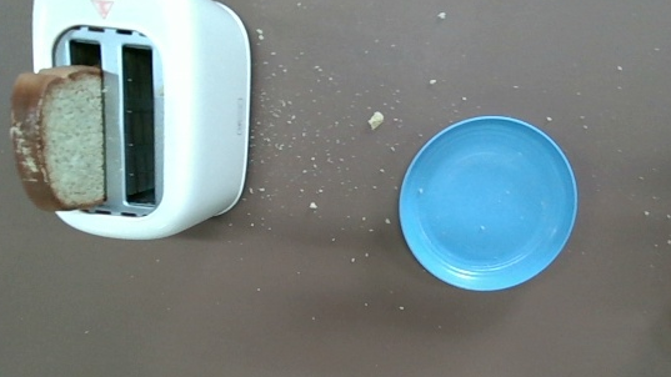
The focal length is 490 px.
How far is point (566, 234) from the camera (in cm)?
54.5
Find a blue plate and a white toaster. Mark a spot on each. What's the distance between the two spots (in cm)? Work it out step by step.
Blue plate: pixel (489, 187), depth: about 55.3 cm
White toaster: pixel (170, 49), depth: about 37.8 cm
Difference across the image: about 30.2 cm
Depth difference = 55.3 - 37.8 = 17.5 cm
Distance = sqrt(difference across the image^2 + depth difference^2) = sqrt(30.2^2 + 17.5^2) = 34.9 cm
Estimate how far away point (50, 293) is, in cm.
59.9
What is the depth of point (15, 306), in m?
0.604
